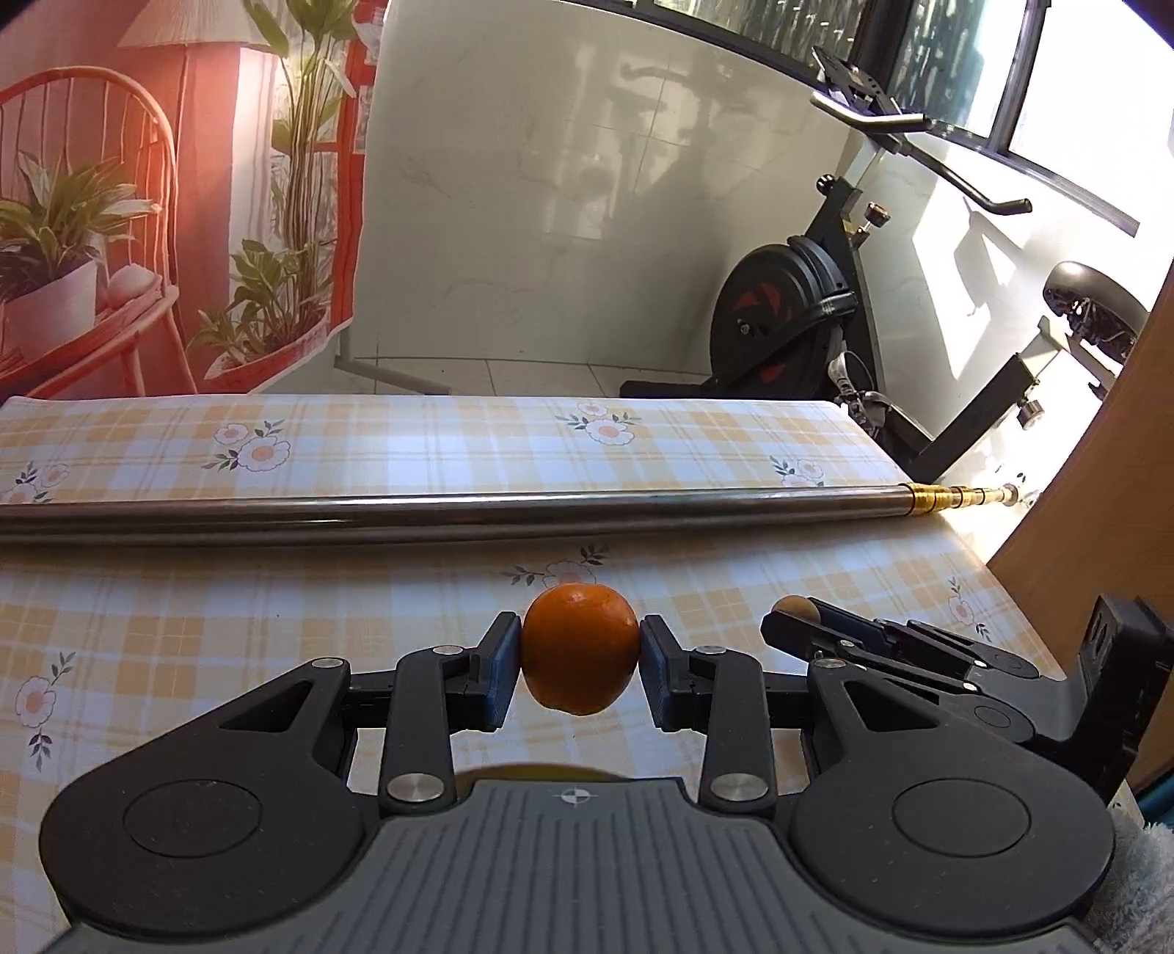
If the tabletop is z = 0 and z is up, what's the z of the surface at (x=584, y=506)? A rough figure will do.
1 inch
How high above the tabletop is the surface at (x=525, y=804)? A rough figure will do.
7 inches
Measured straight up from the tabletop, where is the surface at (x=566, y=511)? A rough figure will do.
1 inch
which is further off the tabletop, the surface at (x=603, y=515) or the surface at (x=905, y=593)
The surface at (x=603, y=515)
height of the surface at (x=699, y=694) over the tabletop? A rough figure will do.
6 inches
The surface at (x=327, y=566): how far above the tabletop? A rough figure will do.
0 inches
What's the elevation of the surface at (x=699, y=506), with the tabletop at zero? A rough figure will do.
1 inch
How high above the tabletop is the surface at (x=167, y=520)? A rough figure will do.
1 inch
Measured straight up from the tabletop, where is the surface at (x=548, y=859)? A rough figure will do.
7 inches
